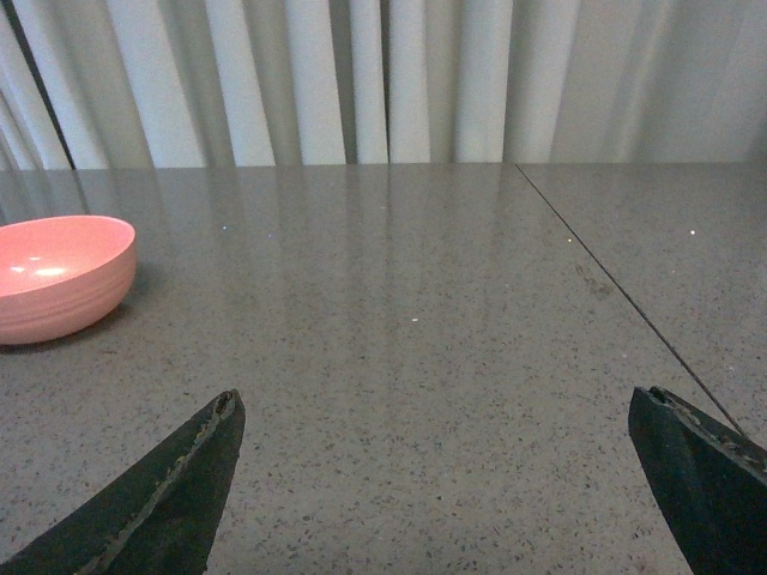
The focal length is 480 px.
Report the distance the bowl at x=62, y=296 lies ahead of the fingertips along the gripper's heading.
Roughly 18.0 cm ahead of the tips.

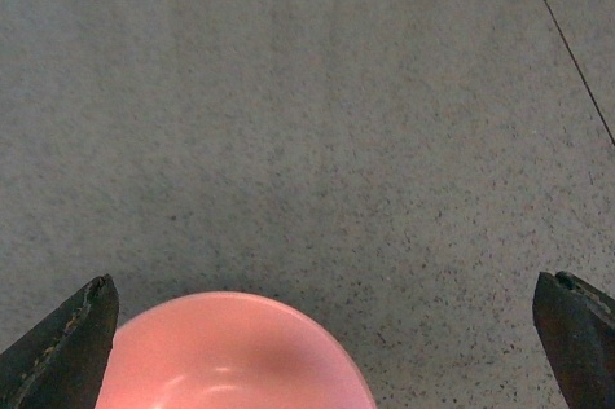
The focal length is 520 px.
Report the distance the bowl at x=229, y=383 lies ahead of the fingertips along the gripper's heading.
Roughly 10.2 cm ahead of the tips.

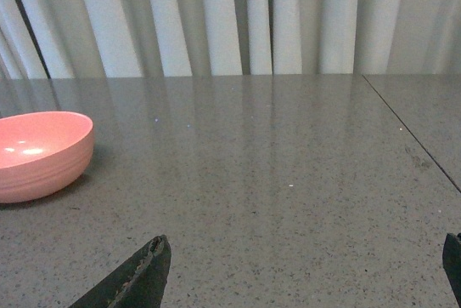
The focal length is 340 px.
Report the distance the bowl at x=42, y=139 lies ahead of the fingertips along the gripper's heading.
Roughly 28.1 cm ahead of the tips.

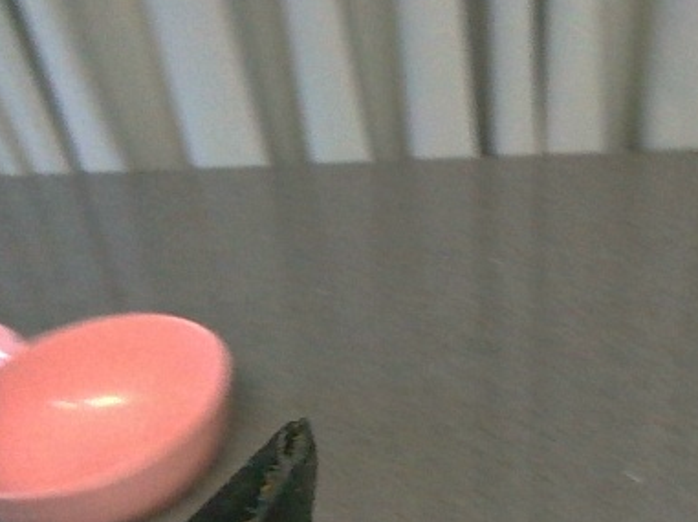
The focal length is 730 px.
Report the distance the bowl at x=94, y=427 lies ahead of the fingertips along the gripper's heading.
Roughly 23.7 cm ahead of the tips.

